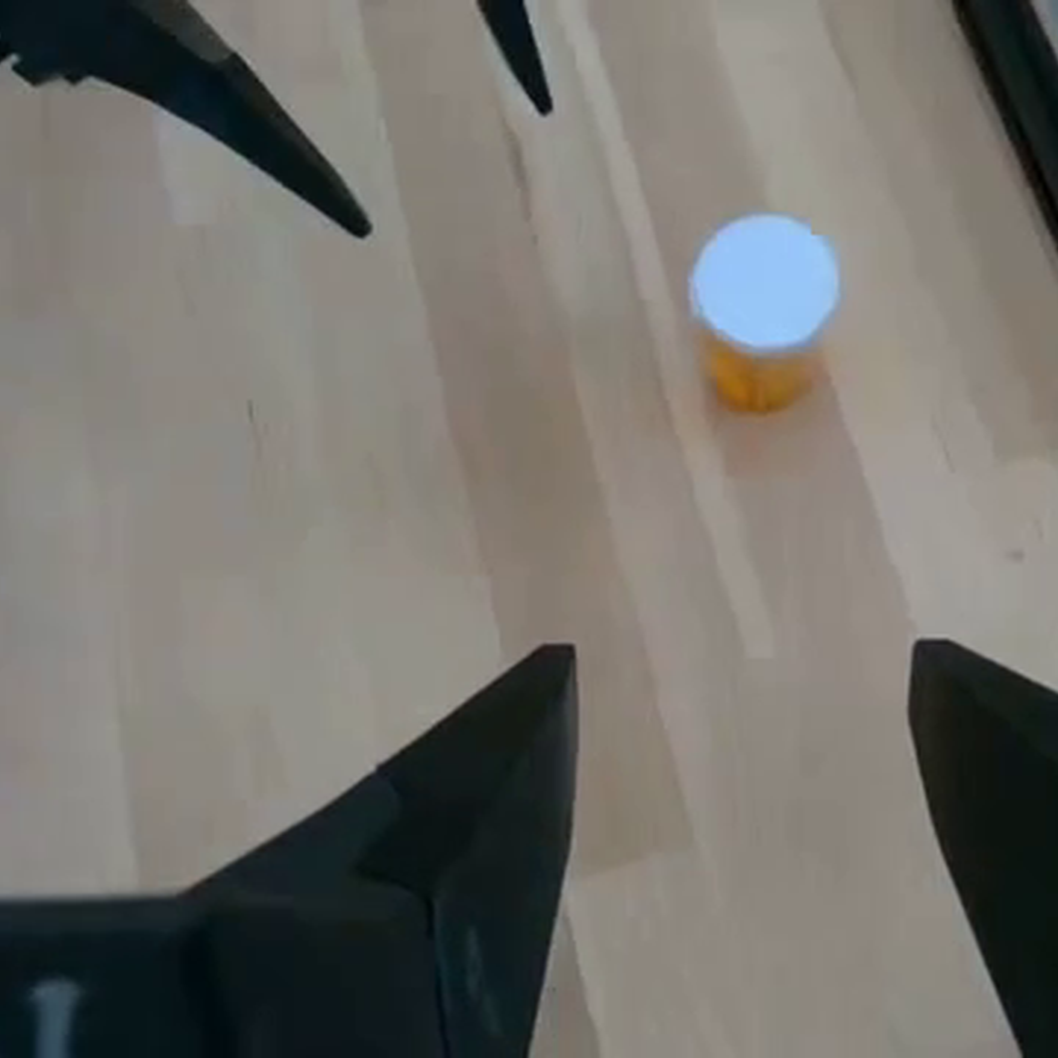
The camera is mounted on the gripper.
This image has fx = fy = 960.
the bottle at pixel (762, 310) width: 0.043m
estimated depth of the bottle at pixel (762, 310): 0.294m
